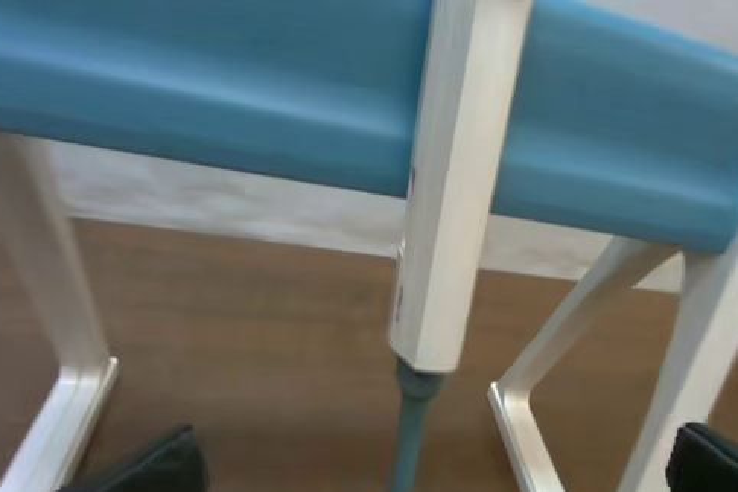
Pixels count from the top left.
jaw alignment to the blue bar at pixel <197, 76>: left by 7 cm, then up by 6 cm
distance from fingertips to the pipette at pixel <448, 182>: 6 cm
end effector to the blue bar at pixel <197, 76> axial: 8 cm
